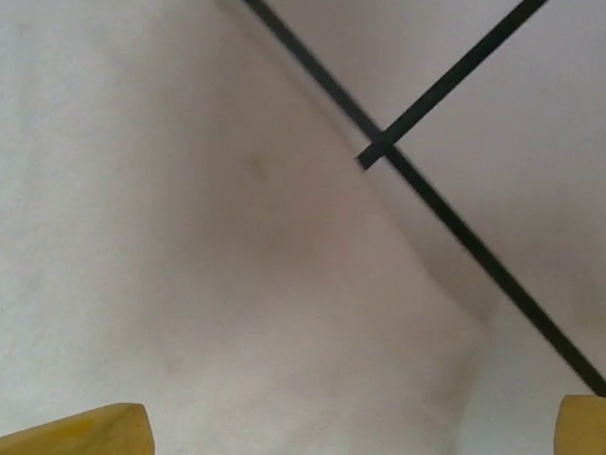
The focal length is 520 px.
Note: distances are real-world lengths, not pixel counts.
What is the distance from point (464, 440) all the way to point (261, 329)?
0.180ft

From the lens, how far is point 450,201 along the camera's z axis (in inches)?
4.51

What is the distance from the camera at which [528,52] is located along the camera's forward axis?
0.354 ft

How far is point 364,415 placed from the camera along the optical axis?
121 mm

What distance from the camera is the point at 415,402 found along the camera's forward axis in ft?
0.383

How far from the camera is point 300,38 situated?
12.5 centimetres

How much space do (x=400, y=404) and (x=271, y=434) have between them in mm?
34

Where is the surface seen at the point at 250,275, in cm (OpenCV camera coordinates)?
(-1.3, 1.2, 13.0)

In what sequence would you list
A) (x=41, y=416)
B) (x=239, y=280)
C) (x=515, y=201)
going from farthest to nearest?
1. (x=41, y=416)
2. (x=239, y=280)
3. (x=515, y=201)

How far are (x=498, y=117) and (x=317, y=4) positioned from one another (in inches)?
1.98

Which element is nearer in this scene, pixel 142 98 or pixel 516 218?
pixel 516 218

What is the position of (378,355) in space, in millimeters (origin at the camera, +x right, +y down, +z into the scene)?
(18, 30, 120)

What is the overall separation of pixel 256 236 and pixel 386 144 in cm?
3.9

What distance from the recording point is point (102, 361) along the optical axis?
14.6 centimetres

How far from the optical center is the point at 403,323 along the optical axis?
0.386 feet

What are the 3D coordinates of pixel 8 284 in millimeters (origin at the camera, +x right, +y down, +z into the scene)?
(-87, 17, 157)

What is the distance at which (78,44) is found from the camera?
146mm

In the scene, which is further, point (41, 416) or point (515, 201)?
point (41, 416)

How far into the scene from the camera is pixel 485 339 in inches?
4.42

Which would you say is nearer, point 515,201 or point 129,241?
point 515,201

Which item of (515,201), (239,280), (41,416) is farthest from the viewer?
(41,416)

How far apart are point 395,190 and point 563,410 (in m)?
0.057

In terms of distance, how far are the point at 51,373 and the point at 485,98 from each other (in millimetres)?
140
